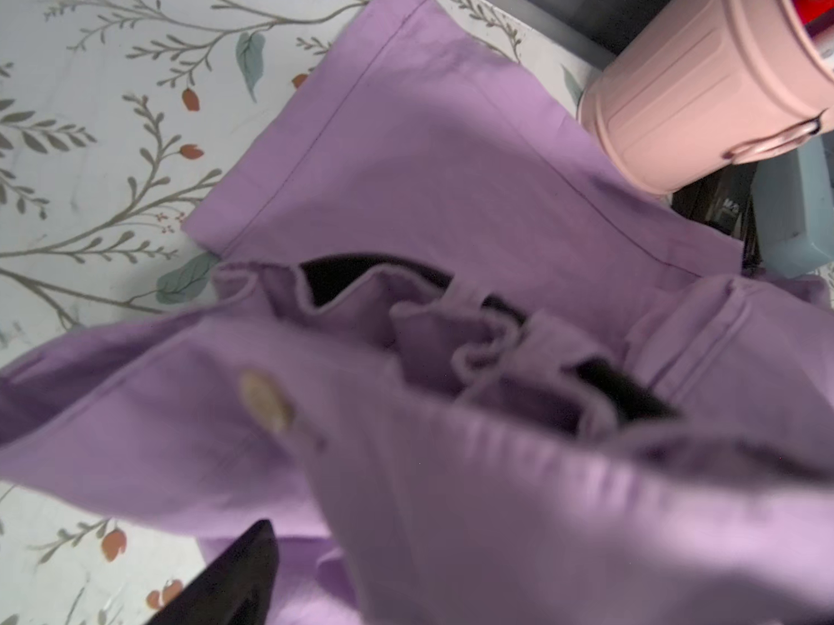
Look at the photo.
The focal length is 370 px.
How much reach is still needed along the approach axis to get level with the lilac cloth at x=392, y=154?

To be level with the lilac cloth at x=392, y=154, the gripper must still advance 6.2 inches.

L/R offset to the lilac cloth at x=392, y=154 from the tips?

In the left-right direction, the lilac cloth at x=392, y=154 is displaced from the claw by 1.1 inches to the left.

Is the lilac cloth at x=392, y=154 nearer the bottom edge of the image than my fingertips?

No.

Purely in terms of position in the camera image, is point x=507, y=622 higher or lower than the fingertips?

Point x=507, y=622 is lower in the camera image.

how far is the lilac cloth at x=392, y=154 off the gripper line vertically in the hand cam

The up/down offset of the lilac cloth at x=392, y=154 from the tool axis, in the gripper's frame, is 3.0 inches up.

